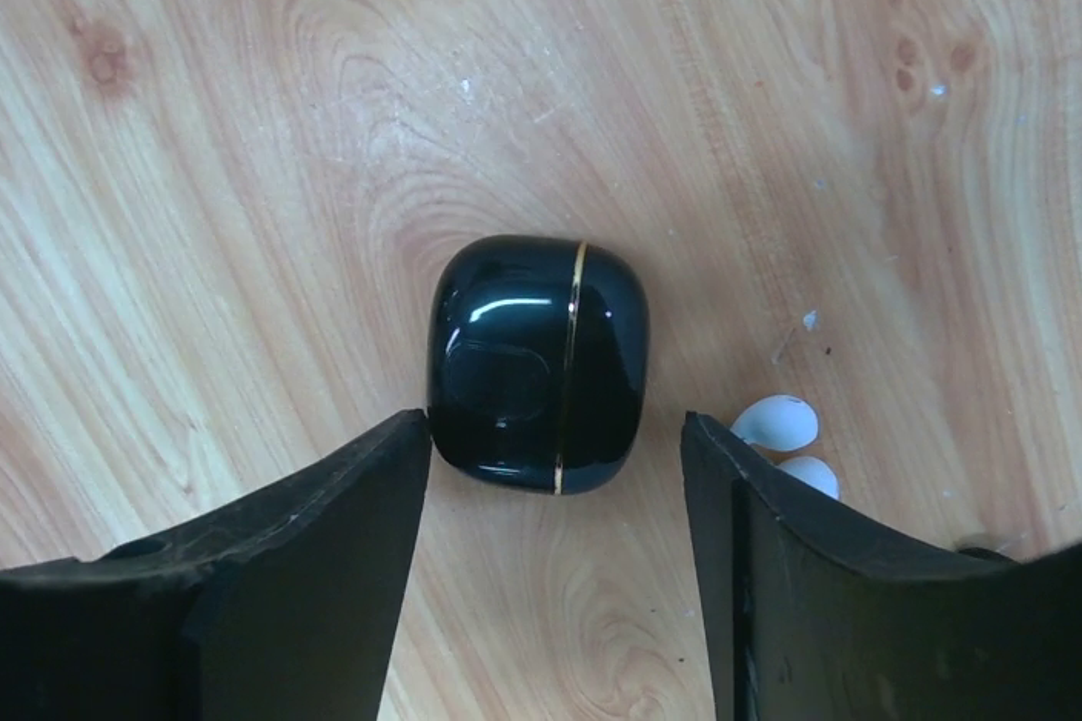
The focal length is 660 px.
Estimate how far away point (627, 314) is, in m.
0.13
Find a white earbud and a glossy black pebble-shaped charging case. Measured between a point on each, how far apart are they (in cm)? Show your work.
White earbud: pixel (776, 425), depth ≈ 14.0 cm
Glossy black pebble-shaped charging case: pixel (541, 305), depth ≈ 12.8 cm
Gap in the image plane ≈ 5.5 cm
Depth gap = 14.0 - 12.8 = 1.2 cm
Straight-line distance = √(gap in the image plane² + depth gap²) = √(5.5² + 1.2²) = 5.6 cm
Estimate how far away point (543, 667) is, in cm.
17.2
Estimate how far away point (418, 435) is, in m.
0.14
